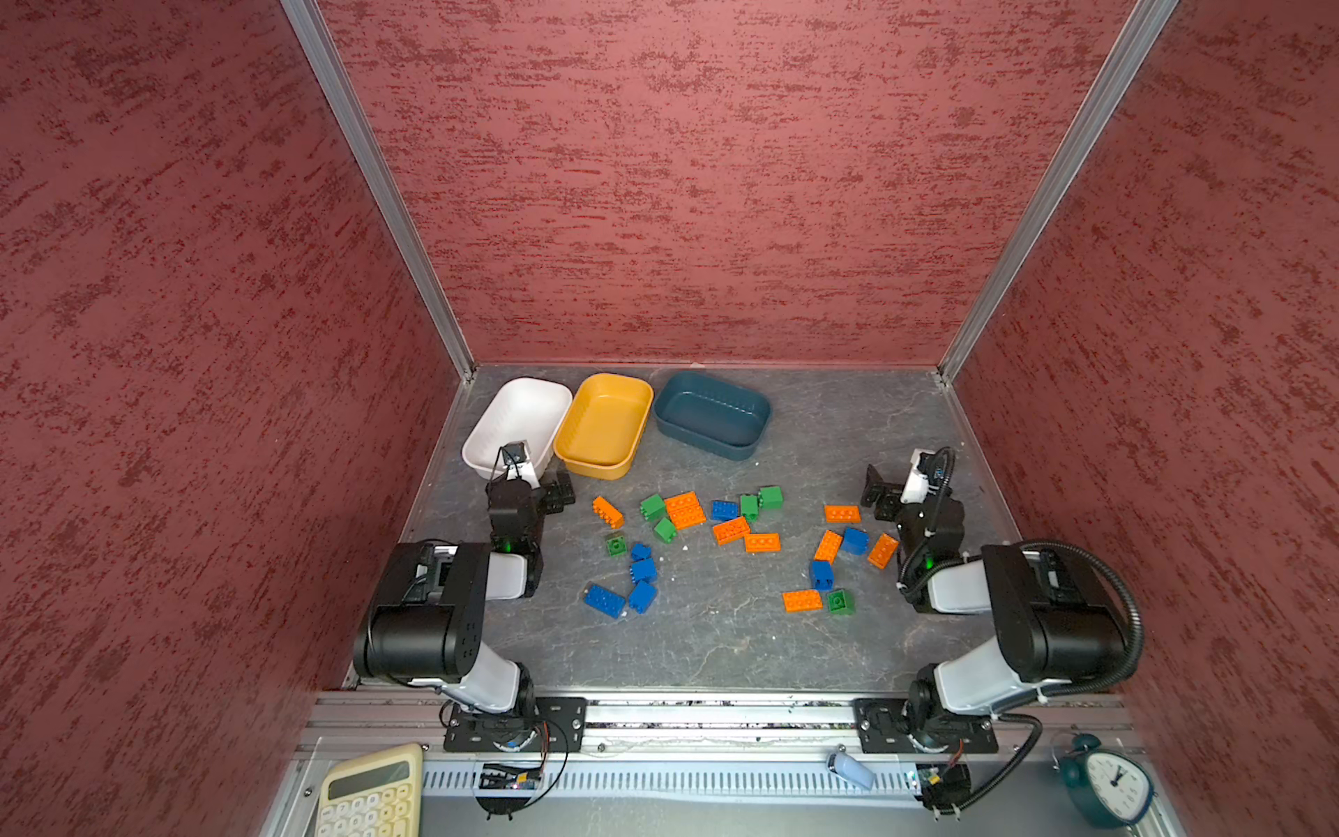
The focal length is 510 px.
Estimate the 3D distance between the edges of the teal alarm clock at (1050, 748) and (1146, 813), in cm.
11.3
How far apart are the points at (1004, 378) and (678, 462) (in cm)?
70.7
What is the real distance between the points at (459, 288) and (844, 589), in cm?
99.6
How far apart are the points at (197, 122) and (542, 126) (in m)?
0.44
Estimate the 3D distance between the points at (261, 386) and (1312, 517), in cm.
125.5
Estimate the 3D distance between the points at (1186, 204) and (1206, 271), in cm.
10.1
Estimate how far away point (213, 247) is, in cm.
60.1
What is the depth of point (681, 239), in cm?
99.6
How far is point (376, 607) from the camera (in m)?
0.47
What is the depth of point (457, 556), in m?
0.51
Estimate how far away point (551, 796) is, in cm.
70.4
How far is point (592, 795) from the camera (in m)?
0.71
